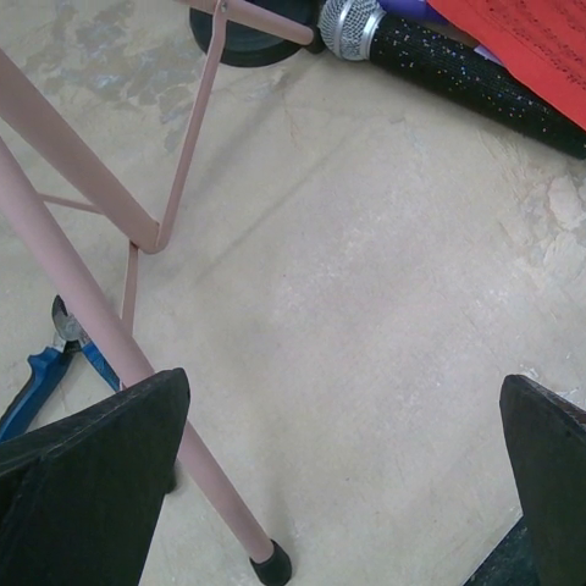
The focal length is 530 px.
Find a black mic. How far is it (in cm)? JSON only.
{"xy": [368, 36], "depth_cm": 40.0}
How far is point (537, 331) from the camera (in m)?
0.355
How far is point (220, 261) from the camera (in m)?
0.380
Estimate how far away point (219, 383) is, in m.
0.351
